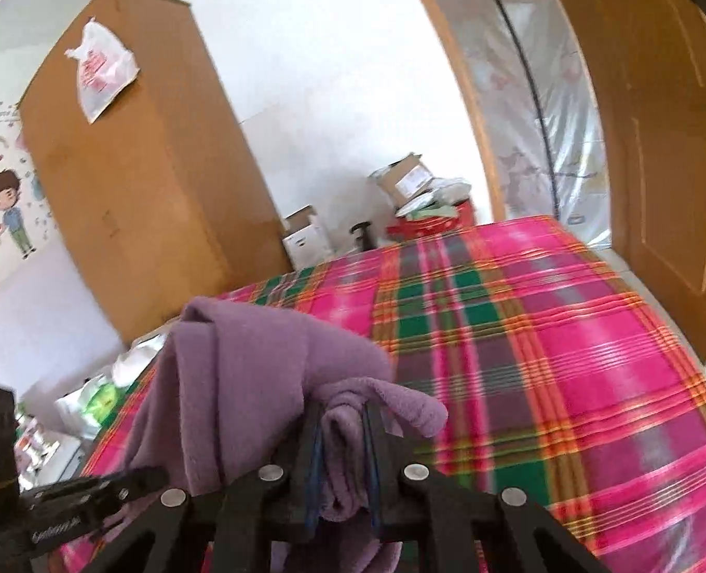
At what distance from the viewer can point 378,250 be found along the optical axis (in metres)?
0.57

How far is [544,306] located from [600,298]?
7.0 centimetres

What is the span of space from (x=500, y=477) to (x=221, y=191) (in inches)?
45.46

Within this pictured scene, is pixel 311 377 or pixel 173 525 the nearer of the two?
pixel 173 525

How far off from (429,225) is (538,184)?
2.967 feet

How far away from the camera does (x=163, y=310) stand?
3.653ft

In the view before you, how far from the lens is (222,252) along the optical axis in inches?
38.84

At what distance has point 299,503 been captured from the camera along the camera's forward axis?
0.06 m

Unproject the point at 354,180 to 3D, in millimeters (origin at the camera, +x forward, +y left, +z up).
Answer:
(1376, -10, 475)

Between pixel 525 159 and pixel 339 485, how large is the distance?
5.937 ft

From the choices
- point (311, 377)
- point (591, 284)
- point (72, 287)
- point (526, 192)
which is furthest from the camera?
point (526, 192)

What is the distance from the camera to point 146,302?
1105 mm

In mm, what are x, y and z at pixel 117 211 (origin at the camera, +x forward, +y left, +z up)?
(915, 852, 304)

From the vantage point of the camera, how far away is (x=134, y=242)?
972mm

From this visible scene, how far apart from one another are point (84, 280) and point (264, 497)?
1625 millimetres

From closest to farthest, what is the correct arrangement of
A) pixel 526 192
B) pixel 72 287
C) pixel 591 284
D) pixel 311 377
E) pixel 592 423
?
pixel 311 377 → pixel 592 423 → pixel 591 284 → pixel 72 287 → pixel 526 192

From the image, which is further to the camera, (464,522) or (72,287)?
(72,287)

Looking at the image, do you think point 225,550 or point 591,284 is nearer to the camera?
point 225,550

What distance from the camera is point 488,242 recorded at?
461 mm

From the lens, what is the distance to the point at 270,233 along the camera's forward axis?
1.36 meters

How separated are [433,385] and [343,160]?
49.80 inches

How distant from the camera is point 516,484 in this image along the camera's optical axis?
5.93 inches

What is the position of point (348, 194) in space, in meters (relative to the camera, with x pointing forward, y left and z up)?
(1.409, 0.020, 0.421)
